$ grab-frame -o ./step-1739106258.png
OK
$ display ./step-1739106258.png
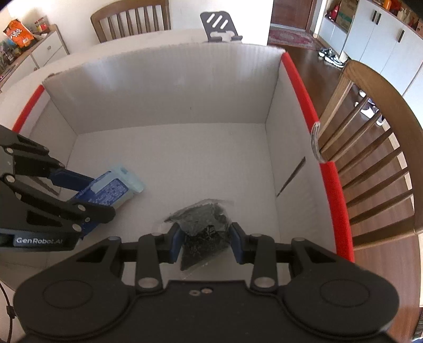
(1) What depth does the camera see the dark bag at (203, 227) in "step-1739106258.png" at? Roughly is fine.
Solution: 13 cm
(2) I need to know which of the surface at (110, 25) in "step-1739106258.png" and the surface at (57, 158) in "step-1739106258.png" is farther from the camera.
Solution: the surface at (110, 25) in "step-1739106258.png"
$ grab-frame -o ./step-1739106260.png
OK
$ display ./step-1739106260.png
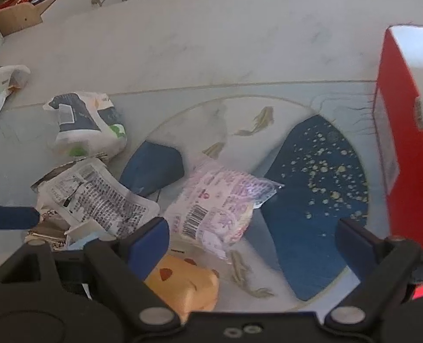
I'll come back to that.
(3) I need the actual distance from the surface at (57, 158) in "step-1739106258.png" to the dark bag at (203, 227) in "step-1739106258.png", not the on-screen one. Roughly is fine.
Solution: 22 cm
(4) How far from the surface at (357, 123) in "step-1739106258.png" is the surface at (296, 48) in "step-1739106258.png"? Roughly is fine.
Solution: 118 cm
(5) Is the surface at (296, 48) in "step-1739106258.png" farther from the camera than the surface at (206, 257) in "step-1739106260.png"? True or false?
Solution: true
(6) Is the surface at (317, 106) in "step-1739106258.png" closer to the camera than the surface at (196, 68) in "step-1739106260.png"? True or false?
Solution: false
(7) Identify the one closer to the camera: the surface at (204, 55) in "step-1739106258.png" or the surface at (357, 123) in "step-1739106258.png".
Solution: the surface at (204, 55) in "step-1739106258.png"
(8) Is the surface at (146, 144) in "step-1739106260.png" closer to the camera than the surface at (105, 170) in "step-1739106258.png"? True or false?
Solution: false
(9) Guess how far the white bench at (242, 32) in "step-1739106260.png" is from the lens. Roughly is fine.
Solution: 45 cm
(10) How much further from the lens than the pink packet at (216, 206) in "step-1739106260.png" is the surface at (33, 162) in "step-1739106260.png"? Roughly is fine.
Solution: 14 cm
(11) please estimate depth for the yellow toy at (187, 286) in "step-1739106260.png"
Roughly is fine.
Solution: 21 cm
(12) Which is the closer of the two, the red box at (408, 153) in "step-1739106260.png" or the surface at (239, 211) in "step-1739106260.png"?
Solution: the red box at (408, 153) in "step-1739106260.png"
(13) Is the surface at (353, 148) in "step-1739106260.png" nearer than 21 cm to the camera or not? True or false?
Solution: false
